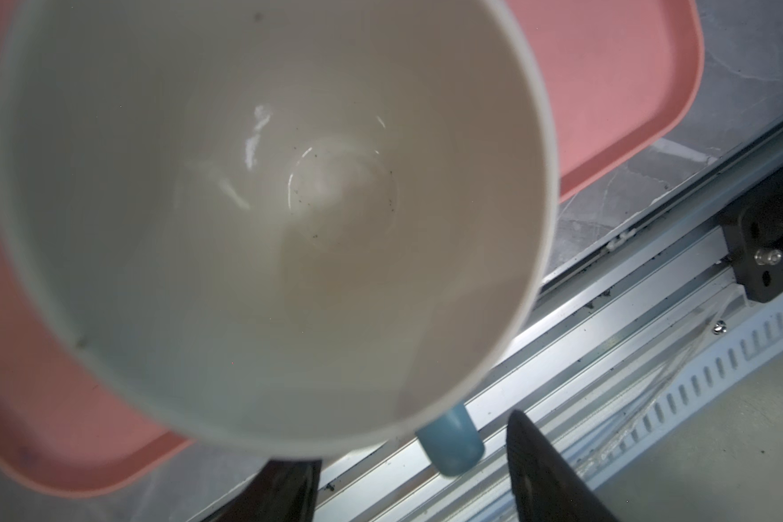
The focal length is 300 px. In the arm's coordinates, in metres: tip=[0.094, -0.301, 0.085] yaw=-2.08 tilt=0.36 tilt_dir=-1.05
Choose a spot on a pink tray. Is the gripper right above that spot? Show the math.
Pink tray: at (618, 48)
Going straight down, the gripper lands at: (387, 333)
Gap right in the image ≈ 0.123 m
Gap up in the image ≈ 0.142 m
Image right, in the arm's axes = (cos(yaw), sin(yaw)) = (cos(-2.08), sin(-2.08)) = (-0.487, -0.873)
Image up, in the arm's axes = (-sin(yaw), cos(yaw)) = (0.873, -0.487)
Move = gap right × image right + gap up × image up = 0.123 × (-0.487, -0.873) + 0.142 × (0.873, -0.487) = (0.064, -0.177) m
Goal = tip + move = (0.094, -0.301) + (0.064, -0.177) = (0.158, -0.478) m
Length of the move = √(0.064² + (-0.177)²) = 0.188 m
Lined up (within 0.02 m)? 0.188 ≥ 0.02, so no
